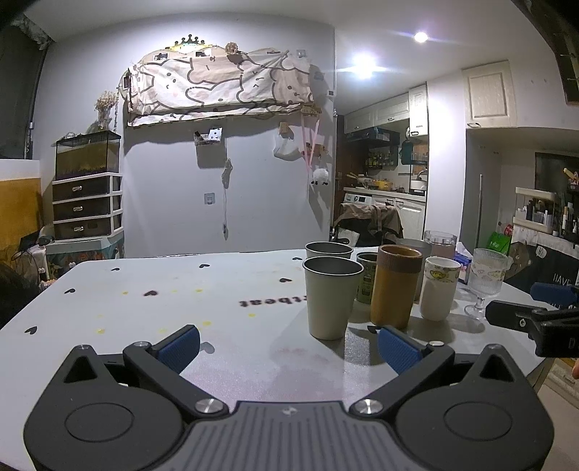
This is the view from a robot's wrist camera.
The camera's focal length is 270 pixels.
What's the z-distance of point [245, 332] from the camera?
That's 37.7 cm.
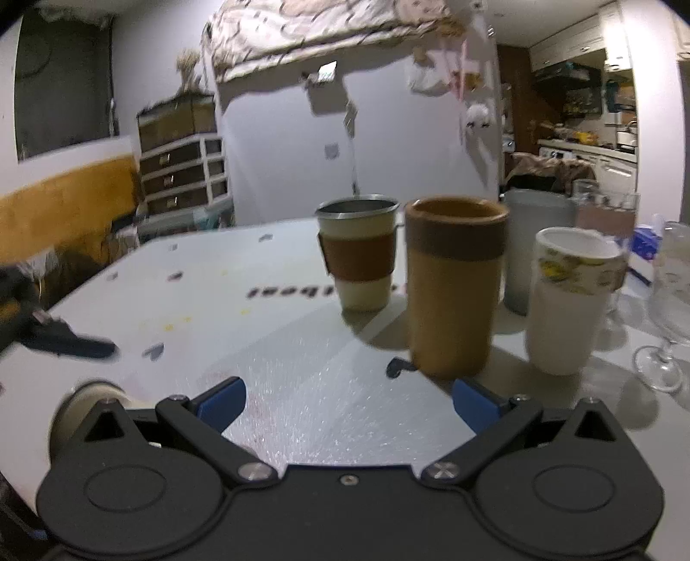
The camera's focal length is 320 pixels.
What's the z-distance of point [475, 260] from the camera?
That's 17.6 cm.
